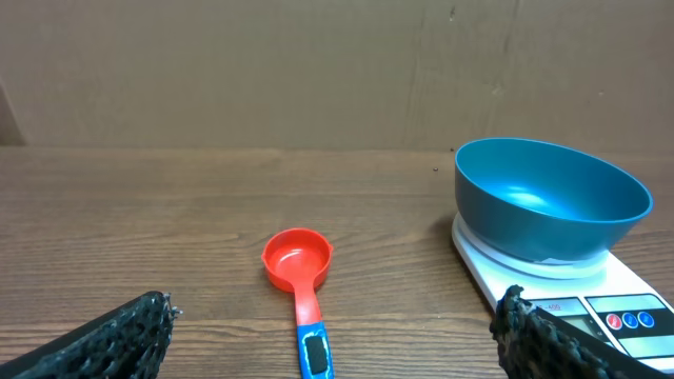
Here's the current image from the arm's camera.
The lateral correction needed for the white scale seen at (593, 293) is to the right.
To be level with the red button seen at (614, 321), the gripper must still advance 13.3 centimetres.
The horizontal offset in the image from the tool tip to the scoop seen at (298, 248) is 4.0 centimetres to the left.
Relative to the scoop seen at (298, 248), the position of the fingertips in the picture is lower.
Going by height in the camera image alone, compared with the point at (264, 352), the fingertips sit higher.
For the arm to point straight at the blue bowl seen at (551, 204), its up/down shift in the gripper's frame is 11.0 centimetres down.
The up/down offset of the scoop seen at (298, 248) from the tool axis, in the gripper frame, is 13.4 centimetres down.
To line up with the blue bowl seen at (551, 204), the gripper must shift right.
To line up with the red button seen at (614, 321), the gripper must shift right.
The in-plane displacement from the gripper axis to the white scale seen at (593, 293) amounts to 22.7 centimetres to the right and 14.2 centimetres down.
